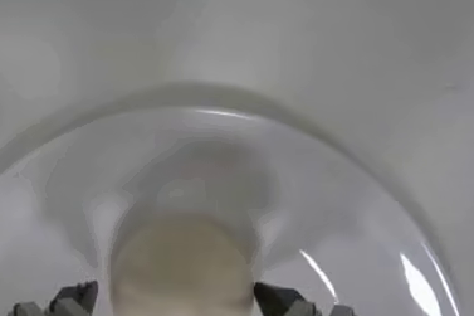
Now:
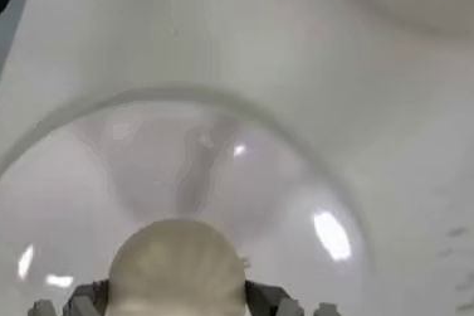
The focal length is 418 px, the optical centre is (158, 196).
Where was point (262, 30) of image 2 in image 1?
[252, 4]
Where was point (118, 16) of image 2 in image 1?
[71, 19]
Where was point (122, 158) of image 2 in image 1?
[100, 192]
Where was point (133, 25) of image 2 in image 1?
[91, 26]
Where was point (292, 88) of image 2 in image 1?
[303, 68]
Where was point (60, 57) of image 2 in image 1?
[7, 80]
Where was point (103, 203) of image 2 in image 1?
[86, 254]
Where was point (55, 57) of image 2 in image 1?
[1, 81]
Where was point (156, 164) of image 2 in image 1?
[145, 192]
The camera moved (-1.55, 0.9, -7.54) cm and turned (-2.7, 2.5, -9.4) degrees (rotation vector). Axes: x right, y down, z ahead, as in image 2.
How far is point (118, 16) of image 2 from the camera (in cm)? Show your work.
In image 1: (71, 19)
Lens distortion: small
With the camera's turn undone = (71, 19) rotated by (2.7, -2.5, 9.4) degrees = (83, -20)
Shift in y = -20 − 16 = -36 px
Pixels from centre = -20 − 196 = -216 px
Depth = (focal length × move down − pixels from centre × move ahead) ÷ shift = (418 × 0.9 − (-216) × (-7.54)) ÷ (-36) = (376.2 − 1628.64) ÷ (-36) = -1252.44 ÷ (-36) = 34.8 cm
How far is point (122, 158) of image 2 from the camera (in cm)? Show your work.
In image 1: (100, 192)
Lens distortion: small
With the camera's turn undone = (100, 192) rotated by (2.7, -2.5, 9.4) degrees = (84, 161)
Shift in x = 84 − 122 = -38 px
Pixels from centre = 84 − 158 = -74 px
Depth = (focal length × move right − pixels from centre × move ahead) ÷ shift = (418 × (-1.55) − (-74) × (-7.54)) ÷ (-38) = (-647.9 − 557.96) ÷ (-38) = -1205.86 ÷ (-38) = 31.7 cm
